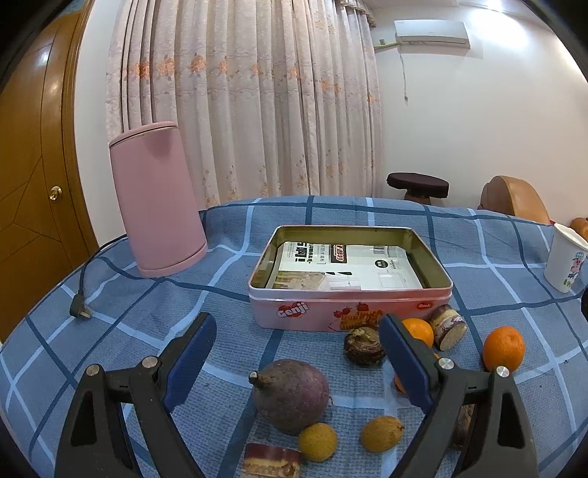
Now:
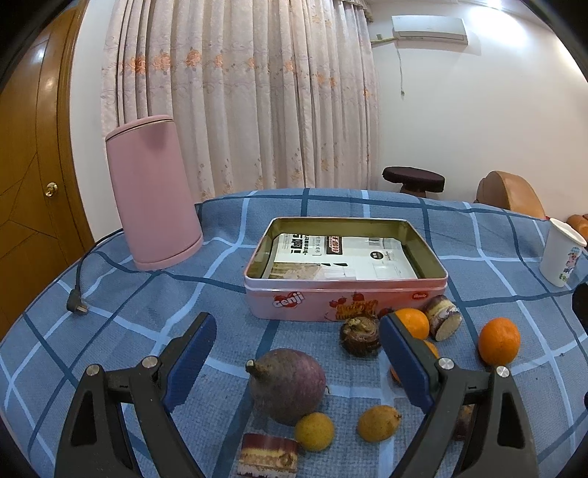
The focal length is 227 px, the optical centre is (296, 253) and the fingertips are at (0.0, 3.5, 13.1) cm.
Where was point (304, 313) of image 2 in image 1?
[308, 323]
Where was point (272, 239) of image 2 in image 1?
[277, 247]
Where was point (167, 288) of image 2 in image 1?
[171, 296]
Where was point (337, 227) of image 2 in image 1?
[341, 236]
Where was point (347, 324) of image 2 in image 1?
[351, 335]
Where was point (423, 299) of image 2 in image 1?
[428, 308]
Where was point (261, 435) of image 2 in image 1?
[264, 445]
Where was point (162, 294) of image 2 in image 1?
[166, 301]
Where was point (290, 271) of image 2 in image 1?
[294, 280]
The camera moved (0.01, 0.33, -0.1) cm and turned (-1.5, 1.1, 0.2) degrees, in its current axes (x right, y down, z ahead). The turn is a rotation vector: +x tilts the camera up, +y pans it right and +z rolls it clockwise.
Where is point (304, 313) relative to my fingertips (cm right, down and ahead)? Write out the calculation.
Same point in image 1: (308, 323)
Lens distortion: small
Corrected for the turn = (308, 323) rotated by (1.5, -1.1, -0.2) degrees = (304, 316)
Disparity in y = 316 - 313 = 3 px, too small to triangulate
Depth ≈ 20.8 cm
Right of the camera ≈ 0.8 cm
Down from the camera ≈ 5.7 cm
Offset = (right, down, depth) - fingertips = (0.8, 5.7, 20.8) - (0.0, 3.5, 13.1) = (0.8, 2.2, 7.7) cm
Would closing now pinch that exact spot? no
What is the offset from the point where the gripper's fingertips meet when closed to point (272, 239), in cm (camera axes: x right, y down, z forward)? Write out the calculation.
Same point in image 1: (277, 247)
Lens distortion: small
Corrected for the turn = (277, 247) rotated by (1.5, -1.1, -0.2) degrees = (273, 241)
Disparity in y = 241 - 239 = 2 px, too small to triangulate
Depth ≈ 32.8 cm
Right of the camera = (x - centre x) × depth / focal length = (272 - 296) × 32.8 / 227 = -3.5 cm
Down from the camera = (y - centre y) × depth / focal length = (239 - 253) × 32.8 / 227 = -2.0 cm
Offset = (right, down, depth) - fingertips = (-3.5, -2.0, 32.8) - (0.0, 3.5, 13.1) = (-3.5, -5.5, 19.7) cm
Would closing now pinch that exact spot? no
